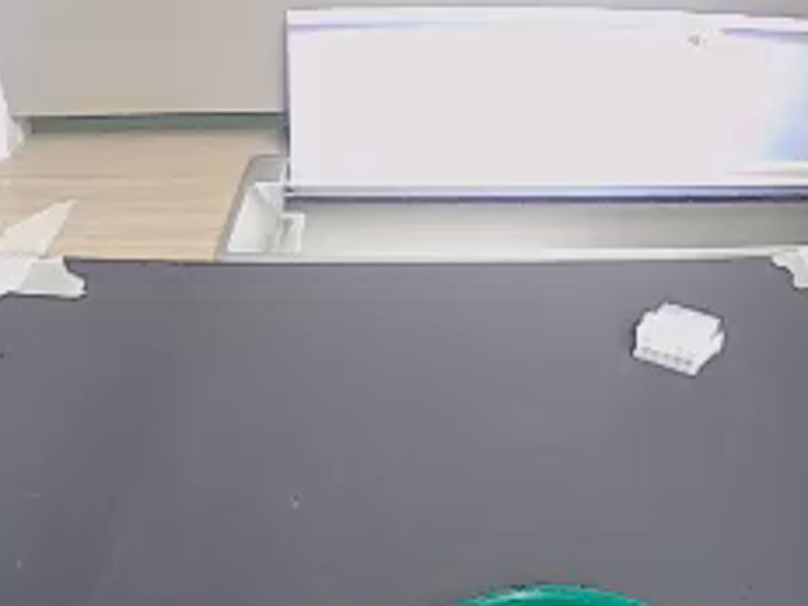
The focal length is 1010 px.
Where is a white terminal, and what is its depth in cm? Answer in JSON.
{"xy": [683, 338], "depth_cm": 34.1}
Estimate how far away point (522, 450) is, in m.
0.296
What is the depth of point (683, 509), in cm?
27.0
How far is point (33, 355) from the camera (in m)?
0.322
